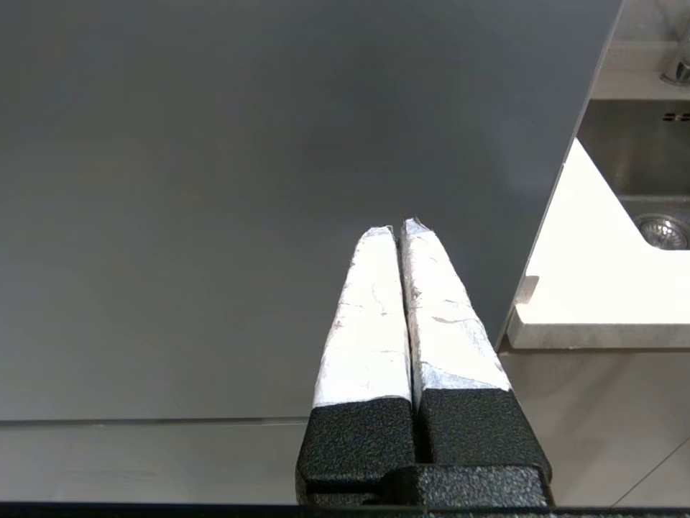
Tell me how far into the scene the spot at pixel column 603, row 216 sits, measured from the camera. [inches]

21.6

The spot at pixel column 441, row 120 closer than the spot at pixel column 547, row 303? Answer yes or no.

yes

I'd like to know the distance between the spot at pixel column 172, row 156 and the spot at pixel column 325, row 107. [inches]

2.8

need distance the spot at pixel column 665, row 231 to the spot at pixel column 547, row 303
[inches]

21.8

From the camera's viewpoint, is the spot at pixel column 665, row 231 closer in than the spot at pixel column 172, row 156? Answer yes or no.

no

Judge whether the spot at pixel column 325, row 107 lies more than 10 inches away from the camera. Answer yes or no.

no

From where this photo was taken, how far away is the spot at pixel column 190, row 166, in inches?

8.1

